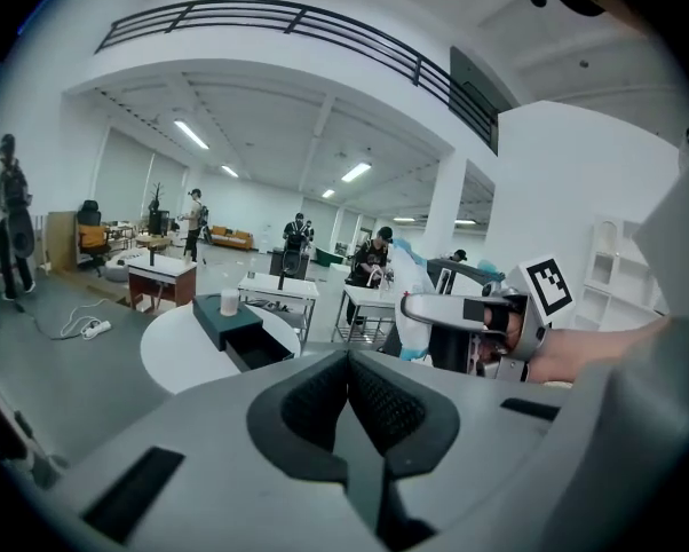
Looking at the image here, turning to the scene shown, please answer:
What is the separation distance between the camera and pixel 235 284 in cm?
312.6

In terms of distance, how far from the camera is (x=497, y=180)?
6.091ft

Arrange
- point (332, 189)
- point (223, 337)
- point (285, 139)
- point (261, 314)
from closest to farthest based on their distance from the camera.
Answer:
point (223, 337)
point (261, 314)
point (285, 139)
point (332, 189)

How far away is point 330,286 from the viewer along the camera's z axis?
4423mm

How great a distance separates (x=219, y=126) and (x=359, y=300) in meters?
3.906

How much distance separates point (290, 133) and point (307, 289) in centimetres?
275.1

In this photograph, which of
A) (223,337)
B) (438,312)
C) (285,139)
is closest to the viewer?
(438,312)

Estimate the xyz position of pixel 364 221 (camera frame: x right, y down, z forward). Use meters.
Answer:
(0.687, -1.865, 5.749)

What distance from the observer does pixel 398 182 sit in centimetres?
364.3

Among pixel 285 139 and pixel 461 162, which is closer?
pixel 461 162

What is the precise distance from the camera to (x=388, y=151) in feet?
8.179

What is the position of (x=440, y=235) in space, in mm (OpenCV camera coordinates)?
(1068, -446, 1761)

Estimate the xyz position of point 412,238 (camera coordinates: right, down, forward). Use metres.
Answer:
(2.372, -1.284, 5.719)

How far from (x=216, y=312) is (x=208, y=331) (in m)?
0.067

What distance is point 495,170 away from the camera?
181.9 centimetres

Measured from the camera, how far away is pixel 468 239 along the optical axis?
4.909 m

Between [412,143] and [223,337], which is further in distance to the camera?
[412,143]

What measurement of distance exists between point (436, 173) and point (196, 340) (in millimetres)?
3550

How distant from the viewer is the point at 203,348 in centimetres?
40.5

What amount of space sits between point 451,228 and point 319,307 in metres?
2.465

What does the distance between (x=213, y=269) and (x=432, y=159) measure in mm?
4943

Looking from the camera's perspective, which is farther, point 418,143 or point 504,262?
point 418,143

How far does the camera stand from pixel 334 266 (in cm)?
458.1
